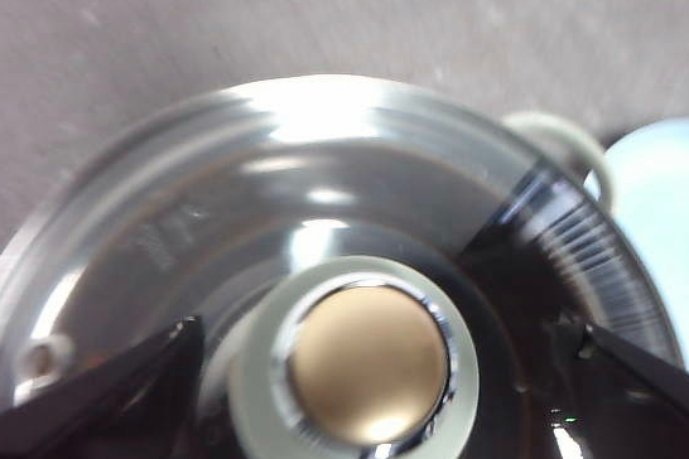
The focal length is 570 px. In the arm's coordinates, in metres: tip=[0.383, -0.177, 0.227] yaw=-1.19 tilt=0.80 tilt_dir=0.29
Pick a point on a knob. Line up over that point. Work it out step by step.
Knob: at (360, 386)
Where the gripper would land: (379, 364)
Error right in the picture ≈ -0.004 m
Error up in the picture ≈ -0.005 m
Picture right, in the arm's axes = (cos(yaw), sin(yaw)) = (cos(-1.19), sin(-1.19)) = (0.372, -0.928)
Picture up, in the arm's axes = (-sin(yaw), cos(yaw)) = (0.928, 0.372)
Move = error right × picture right + error up × picture up = -0.004 × (0.372, -0.928) + (-0.005) × (0.928, 0.372) = (-0.006, 0.002) m
Goal = tip + move = (0.383, -0.177) + (-0.006, 0.002) = (0.377, -0.175) m
Distance to move = √((-0.006)² + 0.002²) = 0.006 m
Lined up before the move (within 0.02 m)? 0.006 < 0.02, so yes
